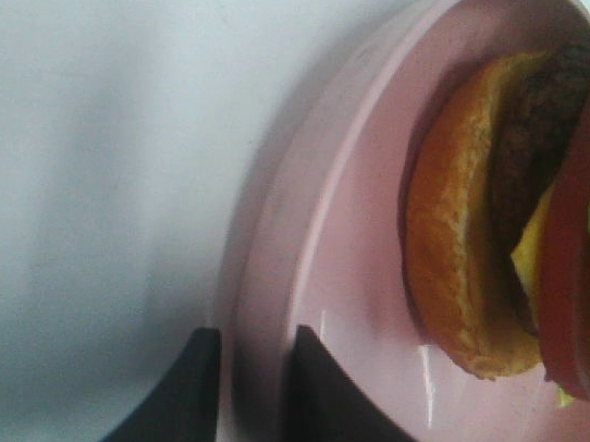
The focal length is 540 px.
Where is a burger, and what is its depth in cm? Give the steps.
Position in the image: (502, 246)
Endpoints: (500, 57), (500, 376)
Size in the image = 376 - 57 = 319 px
Physical size ≈ 9.6 cm
Depth = focal length * physical size / size in the image = 540 * 9.6 / 319 = 16.3 cm
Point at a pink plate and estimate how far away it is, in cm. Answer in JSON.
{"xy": [322, 261], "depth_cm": 14.8}
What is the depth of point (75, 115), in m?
0.108
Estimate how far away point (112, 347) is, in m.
0.117
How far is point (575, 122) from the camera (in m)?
0.143
